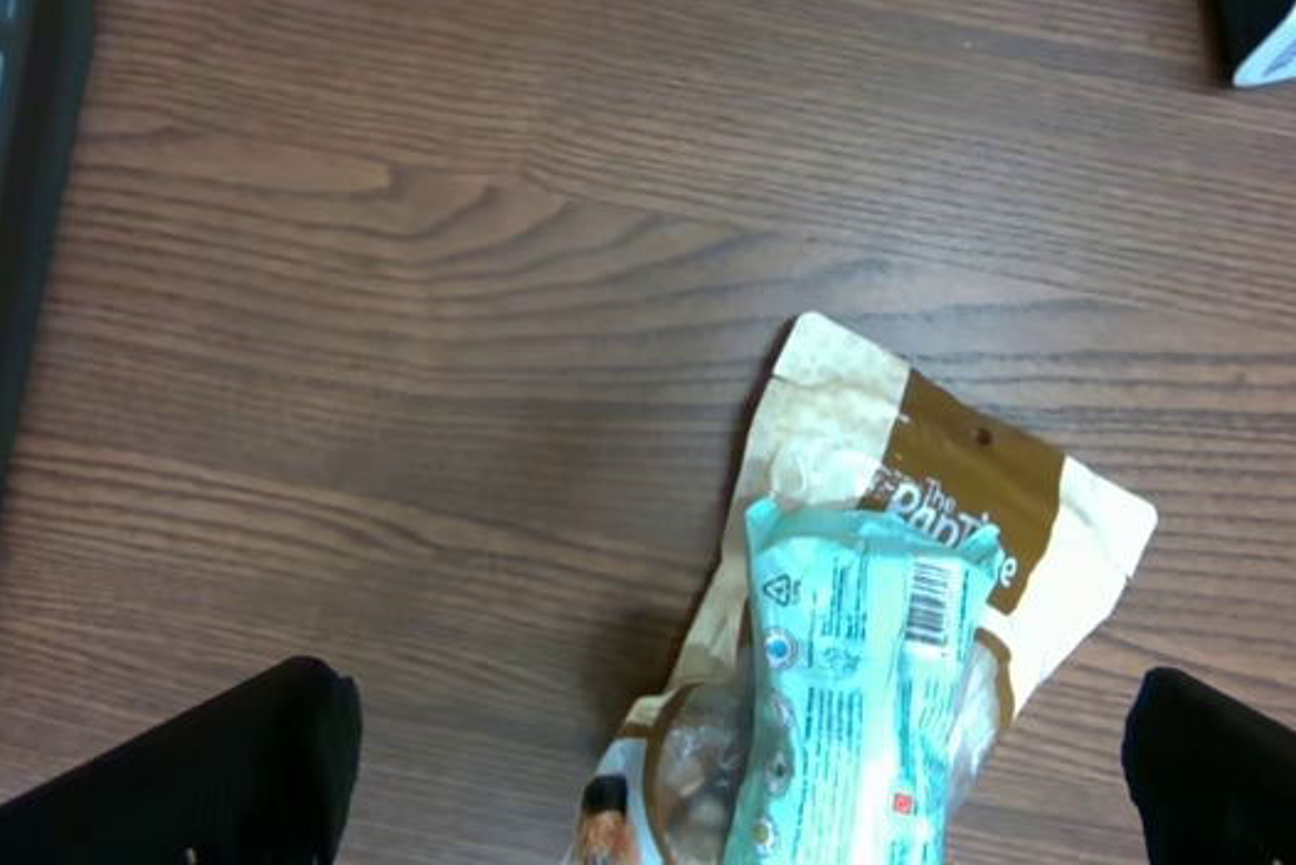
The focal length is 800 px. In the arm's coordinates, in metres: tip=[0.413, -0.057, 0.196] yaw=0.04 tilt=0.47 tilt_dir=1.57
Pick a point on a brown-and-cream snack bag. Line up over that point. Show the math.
Brown-and-cream snack bag: at (1021, 506)
Spot straight below the gripper: (713, 523)
Offset right in the picture ≈ 0.104 m
Offset up in the picture ≈ 0.009 m
Picture right, in the arm's axes = (cos(yaw), sin(yaw)) = (cos(0.04), sin(0.04)) = (0.999, 0.040)
Picture up, in the arm's axes = (-sin(yaw), cos(yaw)) = (-0.040, 0.999)
Move = offset right · picture right + offset up · picture up = 0.104 · (0.999, 0.040) + 0.009 · (-0.040, 0.999) = (0.104, 0.013) m
Target = tip + move = (0.413, -0.057) + (0.104, 0.013) = (0.517, -0.044) m
Distance to move = √(0.104² + 0.013²) = 0.105 m
Lined up to begin with (within 0.02 m)? 0.105 ≥ 0.02, so no
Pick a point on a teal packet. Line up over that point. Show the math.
Teal packet: at (861, 669)
Spot straight below the gripper: (713, 523)
Offset right in the picture ≈ 0.045 m
Offset up in the picture ≈ -0.037 m
Picture right, in the arm's axes = (cos(yaw), sin(yaw)) = (cos(0.04), sin(0.04)) = (0.999, 0.040)
Picture up, in the arm's axes = (-sin(yaw), cos(yaw)) = (-0.040, 0.999)
Move = offset right · picture right + offset up · picture up = 0.045 · (0.999, 0.040) + (-0.037) · (-0.040, 0.999) = (0.046, -0.035) m
Target = tip + move = (0.413, -0.057) + (0.046, -0.035) = (0.459, -0.092) m
Distance to move = √(0.046² + (-0.035)²) = 0.058 m
Lined up to begin with (within 0.02 m)? 0.058 ≥ 0.02, so no
